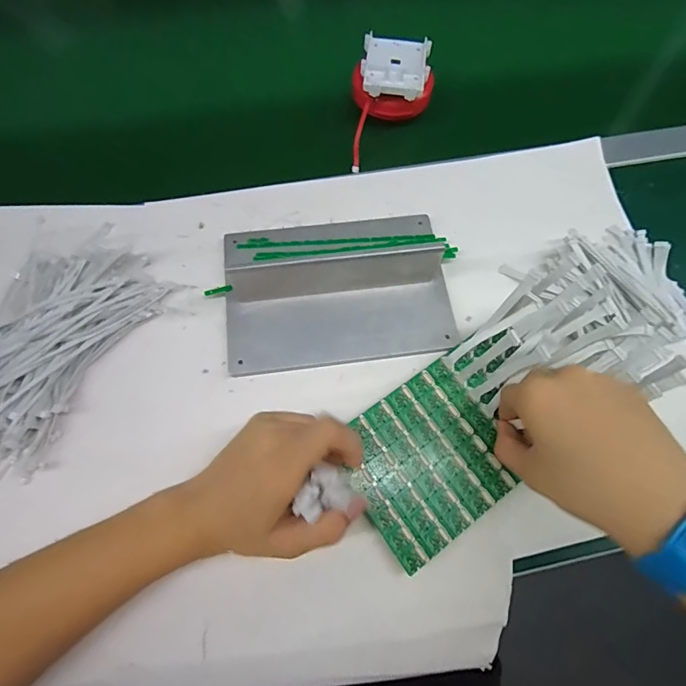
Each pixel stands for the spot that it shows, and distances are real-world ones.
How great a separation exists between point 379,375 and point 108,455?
0.750ft

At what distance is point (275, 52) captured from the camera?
77.3 cm

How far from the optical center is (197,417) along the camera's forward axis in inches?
13.72

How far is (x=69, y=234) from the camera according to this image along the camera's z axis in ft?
1.27

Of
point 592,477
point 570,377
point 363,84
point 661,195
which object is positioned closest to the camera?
point 592,477

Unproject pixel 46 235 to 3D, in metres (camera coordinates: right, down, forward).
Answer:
(-0.269, -0.098, 0.377)

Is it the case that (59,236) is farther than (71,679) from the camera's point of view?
Yes

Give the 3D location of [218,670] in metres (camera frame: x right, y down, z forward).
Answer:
(-0.086, 0.227, 0.297)

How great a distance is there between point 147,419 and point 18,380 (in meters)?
0.10

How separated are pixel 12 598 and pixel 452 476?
0.963ft

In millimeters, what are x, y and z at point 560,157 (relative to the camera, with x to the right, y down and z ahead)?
(230, -198, 433)

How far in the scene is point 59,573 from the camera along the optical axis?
266mm

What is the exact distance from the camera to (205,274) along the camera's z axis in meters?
0.38

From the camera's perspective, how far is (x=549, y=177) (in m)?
0.43

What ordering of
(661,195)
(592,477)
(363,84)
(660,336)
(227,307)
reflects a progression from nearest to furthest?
(592,477), (660,336), (227,307), (363,84), (661,195)

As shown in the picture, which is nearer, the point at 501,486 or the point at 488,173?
the point at 501,486

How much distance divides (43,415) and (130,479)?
0.266 ft

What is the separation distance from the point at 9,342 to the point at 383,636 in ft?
1.21

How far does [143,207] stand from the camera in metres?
0.41

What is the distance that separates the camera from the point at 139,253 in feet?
1.23

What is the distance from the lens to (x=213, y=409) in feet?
1.15

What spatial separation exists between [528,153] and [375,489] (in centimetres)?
36.9

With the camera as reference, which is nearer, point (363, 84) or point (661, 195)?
point (363, 84)
